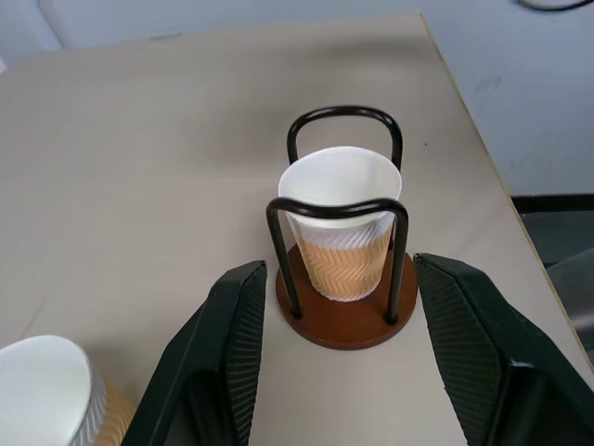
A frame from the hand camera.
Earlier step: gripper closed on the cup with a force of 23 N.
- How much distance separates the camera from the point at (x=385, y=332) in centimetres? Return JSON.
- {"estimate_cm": 23.9}
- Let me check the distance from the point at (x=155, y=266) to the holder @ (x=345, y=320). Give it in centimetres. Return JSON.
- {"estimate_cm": 16.4}
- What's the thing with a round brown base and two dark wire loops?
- a cup holder
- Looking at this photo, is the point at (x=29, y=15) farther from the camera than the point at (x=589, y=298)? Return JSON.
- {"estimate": true}
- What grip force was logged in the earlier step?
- The logged grip force was 23 N.
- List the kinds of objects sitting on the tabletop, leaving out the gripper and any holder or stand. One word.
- cups
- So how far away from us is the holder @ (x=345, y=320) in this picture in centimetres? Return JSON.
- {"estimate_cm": 24.9}
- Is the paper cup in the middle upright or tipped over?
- upright
